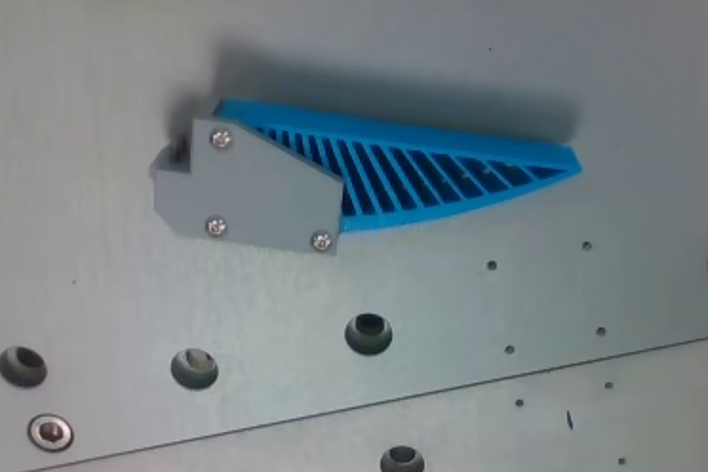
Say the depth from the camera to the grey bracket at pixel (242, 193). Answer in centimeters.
The camera is 38.1 cm from the grey bracket at pixel (242, 193).

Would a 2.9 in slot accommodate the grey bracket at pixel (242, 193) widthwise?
yes

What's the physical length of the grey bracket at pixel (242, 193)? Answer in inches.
That's around 2.4 in.

